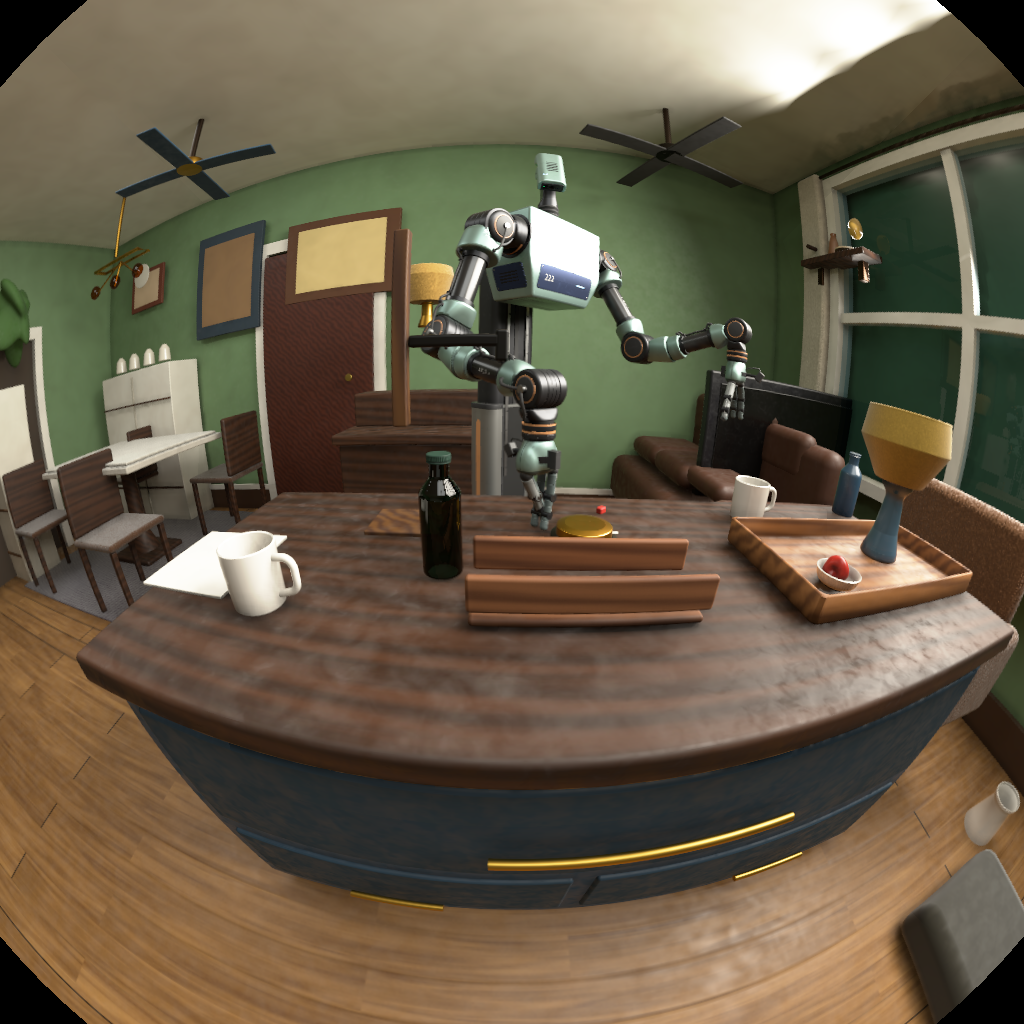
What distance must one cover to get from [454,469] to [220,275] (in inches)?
105.94

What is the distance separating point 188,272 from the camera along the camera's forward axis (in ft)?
7.308

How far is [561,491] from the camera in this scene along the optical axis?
290.5 cm

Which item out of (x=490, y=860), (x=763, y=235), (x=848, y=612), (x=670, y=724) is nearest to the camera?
(x=670, y=724)

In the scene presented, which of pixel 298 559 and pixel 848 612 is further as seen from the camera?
pixel 298 559

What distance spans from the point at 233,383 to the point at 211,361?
0.330 meters

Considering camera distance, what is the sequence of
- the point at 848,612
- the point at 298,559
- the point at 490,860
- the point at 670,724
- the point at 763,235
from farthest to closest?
the point at 763,235, the point at 298,559, the point at 848,612, the point at 490,860, the point at 670,724

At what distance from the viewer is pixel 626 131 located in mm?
1702

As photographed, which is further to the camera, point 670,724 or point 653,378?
point 653,378

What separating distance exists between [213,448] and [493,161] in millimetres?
3231

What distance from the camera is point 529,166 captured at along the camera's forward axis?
208.7 centimetres

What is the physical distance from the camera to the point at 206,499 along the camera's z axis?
9.330 ft

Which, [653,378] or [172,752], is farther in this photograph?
[653,378]

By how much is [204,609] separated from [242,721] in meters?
0.242

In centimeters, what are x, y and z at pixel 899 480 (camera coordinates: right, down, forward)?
(74.7, -6.1, 51.4)

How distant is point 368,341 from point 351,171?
1.434m

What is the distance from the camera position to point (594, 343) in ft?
8.440

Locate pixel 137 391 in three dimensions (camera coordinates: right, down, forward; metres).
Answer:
(-3.172, -1.021, 2.228)

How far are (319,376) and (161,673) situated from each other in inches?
107.48

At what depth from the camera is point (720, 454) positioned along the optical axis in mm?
1892

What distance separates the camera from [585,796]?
0.339 m

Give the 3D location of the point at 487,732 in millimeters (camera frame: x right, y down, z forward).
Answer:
(-22, 196, 319)

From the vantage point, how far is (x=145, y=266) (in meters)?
2.070
